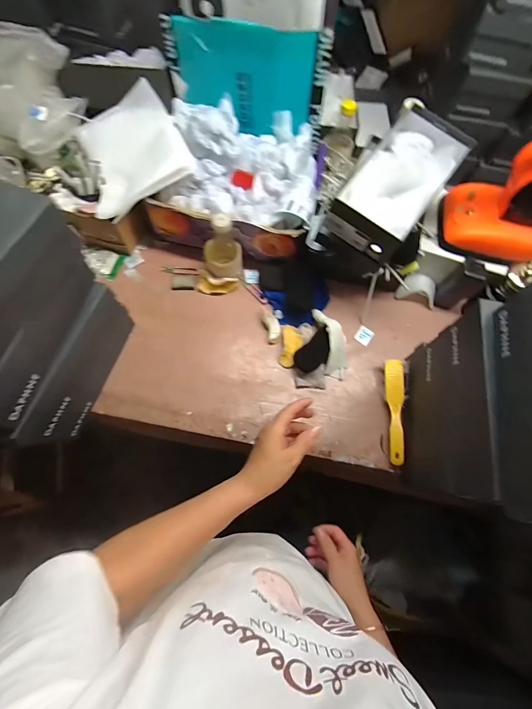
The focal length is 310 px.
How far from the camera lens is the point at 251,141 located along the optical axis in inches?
29.83

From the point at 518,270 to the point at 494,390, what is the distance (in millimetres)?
426

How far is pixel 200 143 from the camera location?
0.728m

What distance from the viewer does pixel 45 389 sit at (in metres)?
0.519

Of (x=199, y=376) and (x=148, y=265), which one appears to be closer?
(x=199, y=376)

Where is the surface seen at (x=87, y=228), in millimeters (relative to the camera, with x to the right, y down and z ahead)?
(-441, -312, 776)

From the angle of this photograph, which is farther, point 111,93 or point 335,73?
point 335,73

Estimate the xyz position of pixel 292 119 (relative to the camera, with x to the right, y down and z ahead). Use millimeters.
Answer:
(62, -549, 732)

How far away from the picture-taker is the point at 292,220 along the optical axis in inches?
28.05

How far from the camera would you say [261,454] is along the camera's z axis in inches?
15.74

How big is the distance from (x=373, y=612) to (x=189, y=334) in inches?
24.82

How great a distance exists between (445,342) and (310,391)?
11.32 inches

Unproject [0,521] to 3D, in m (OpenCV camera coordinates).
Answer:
(-1.017, 0.639, 1.203)

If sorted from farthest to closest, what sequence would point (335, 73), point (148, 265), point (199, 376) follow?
point (335, 73)
point (148, 265)
point (199, 376)

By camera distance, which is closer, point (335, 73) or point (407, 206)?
point (407, 206)

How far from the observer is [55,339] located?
20.09 inches

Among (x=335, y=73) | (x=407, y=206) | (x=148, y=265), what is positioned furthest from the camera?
(x=335, y=73)

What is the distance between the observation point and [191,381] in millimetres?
724

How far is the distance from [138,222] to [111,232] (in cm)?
8.2

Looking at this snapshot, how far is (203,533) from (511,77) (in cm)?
108.7

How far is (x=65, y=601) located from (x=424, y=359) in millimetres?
664

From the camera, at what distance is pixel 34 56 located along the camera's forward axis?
71.1cm

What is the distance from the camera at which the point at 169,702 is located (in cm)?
17.9
